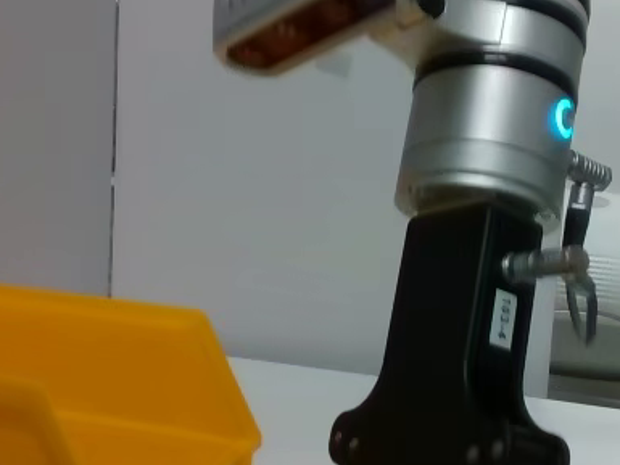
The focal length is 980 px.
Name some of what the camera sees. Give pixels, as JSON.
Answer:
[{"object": "trash can", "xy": [82, 440]}]

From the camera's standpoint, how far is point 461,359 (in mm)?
305

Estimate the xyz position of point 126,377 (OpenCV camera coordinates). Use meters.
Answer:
(-0.091, 0.072, 0.494)

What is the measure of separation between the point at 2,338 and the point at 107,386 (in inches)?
2.46

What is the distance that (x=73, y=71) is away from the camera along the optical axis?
0.812m

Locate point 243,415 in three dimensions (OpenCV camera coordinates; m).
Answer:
(-0.032, 0.090, 0.479)

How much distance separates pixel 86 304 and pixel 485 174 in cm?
25.9

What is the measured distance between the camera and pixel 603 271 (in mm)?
2460

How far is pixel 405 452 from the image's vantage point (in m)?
0.309

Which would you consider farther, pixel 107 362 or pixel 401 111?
pixel 401 111

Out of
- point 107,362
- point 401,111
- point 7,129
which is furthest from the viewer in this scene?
point 401,111

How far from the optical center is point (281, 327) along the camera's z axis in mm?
872

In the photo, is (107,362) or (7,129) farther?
(7,129)

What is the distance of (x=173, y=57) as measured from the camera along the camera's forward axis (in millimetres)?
868

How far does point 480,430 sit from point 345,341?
56.7cm

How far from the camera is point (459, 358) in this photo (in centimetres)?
30.5

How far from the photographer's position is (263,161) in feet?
2.823

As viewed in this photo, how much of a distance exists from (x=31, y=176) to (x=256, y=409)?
0.249m
